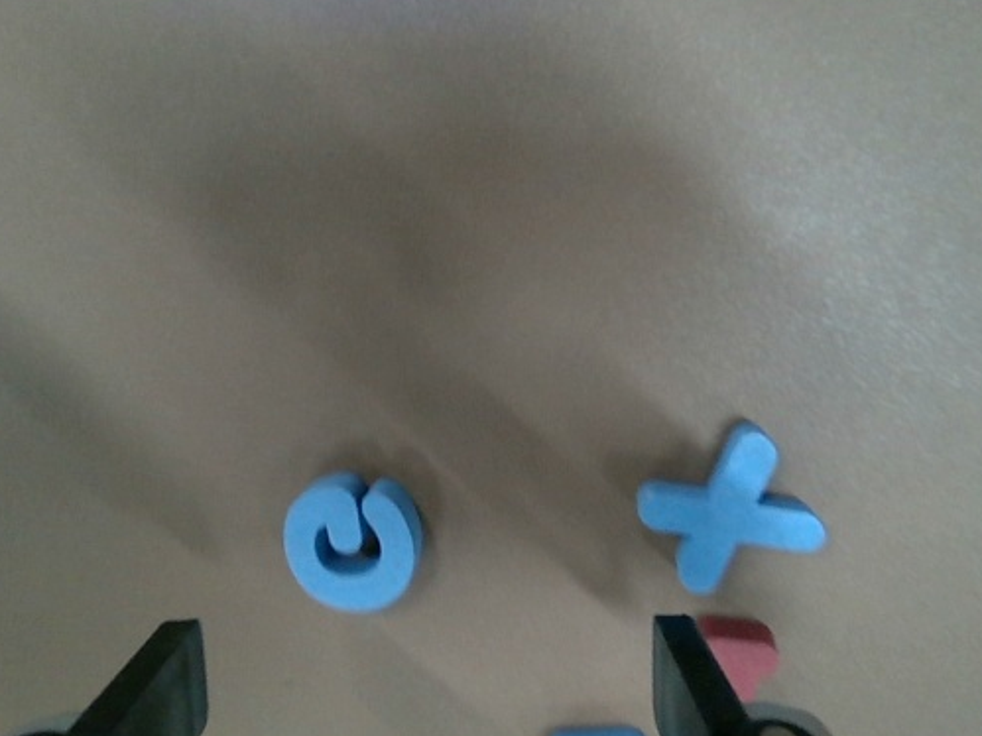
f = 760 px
1. How far are the fingers' ends from the blue cross-shaped letter located at (x=727, y=514)? I need it in m. Leave out the unit.
0.067
